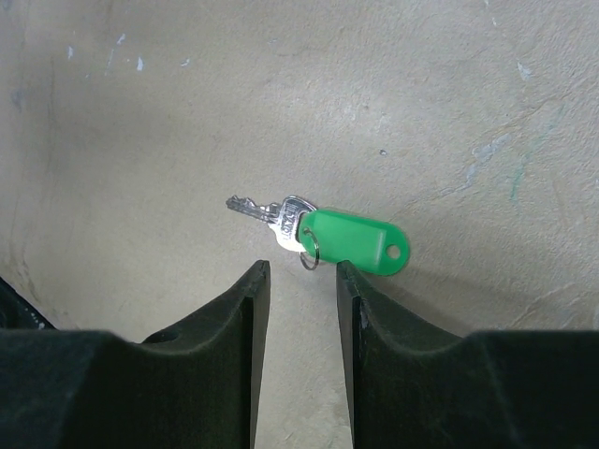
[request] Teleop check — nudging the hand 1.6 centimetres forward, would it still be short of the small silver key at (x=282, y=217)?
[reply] yep
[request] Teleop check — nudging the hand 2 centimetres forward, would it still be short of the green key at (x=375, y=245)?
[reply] nope
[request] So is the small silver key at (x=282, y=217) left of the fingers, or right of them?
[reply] left
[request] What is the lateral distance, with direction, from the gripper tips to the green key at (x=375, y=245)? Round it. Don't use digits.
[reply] right by three centimetres
